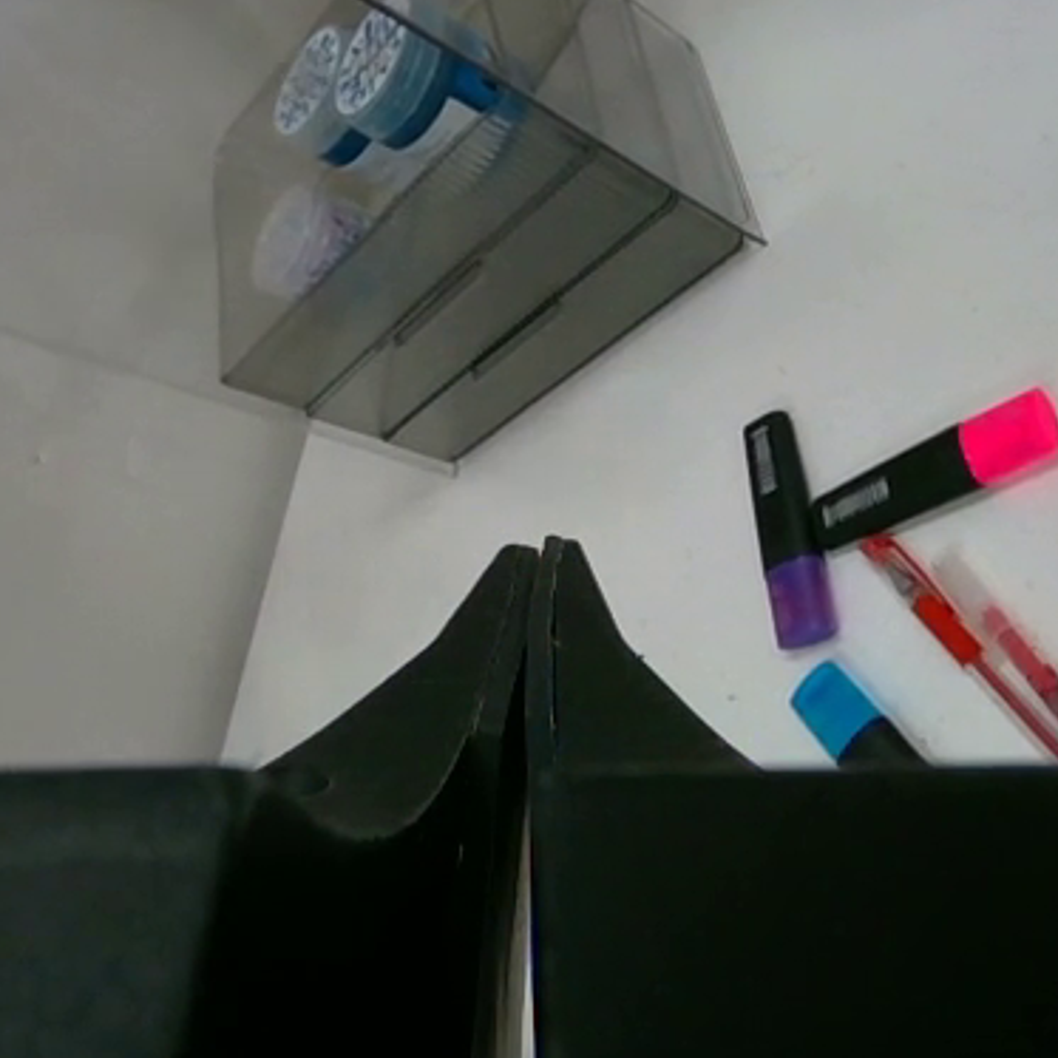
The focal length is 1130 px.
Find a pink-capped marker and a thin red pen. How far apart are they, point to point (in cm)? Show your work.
Pink-capped marker: pixel (1011, 441), depth: about 40.3 cm
Thin red pen: pixel (892, 557), depth: about 43.4 cm
Gap across the image: about 5.7 cm
Depth gap = 43.4 - 40.3 = 3.1 cm
Total distance = sqrt(gap across the image^2 + depth gap^2) = sqrt(5.7^2 + 3.1^2) = 6.5 cm
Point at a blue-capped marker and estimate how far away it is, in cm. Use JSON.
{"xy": [841, 713], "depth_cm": 42.2}
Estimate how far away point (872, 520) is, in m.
0.439
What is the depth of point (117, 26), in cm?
77.6
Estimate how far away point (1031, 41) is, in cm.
46.7
